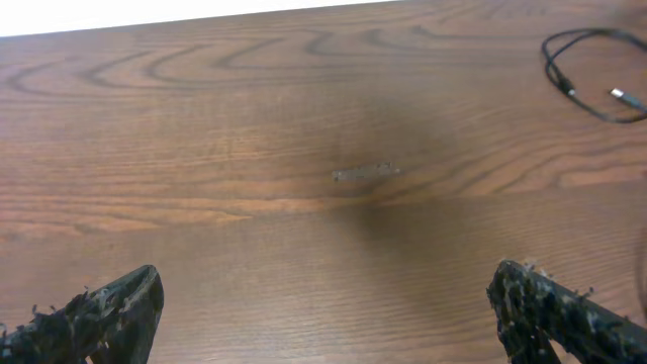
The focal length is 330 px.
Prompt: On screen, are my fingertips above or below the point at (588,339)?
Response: Above

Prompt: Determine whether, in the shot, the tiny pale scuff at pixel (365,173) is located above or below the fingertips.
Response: Above

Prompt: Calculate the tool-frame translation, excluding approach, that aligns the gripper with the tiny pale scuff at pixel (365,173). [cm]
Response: Right 5.3 cm, then down 8.7 cm

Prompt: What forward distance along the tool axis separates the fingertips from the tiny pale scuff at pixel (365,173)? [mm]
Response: Around 295 mm

